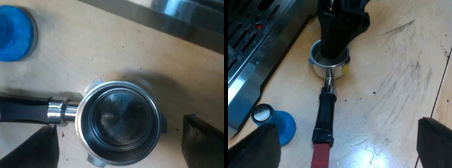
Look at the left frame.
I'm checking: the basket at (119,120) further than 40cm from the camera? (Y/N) N
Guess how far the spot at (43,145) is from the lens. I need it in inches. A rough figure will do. about 4in
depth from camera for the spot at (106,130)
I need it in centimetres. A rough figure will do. about 17cm
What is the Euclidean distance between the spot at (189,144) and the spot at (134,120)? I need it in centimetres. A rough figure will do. about 7cm
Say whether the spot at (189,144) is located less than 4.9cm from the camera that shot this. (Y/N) N
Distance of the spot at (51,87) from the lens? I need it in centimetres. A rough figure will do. about 20cm
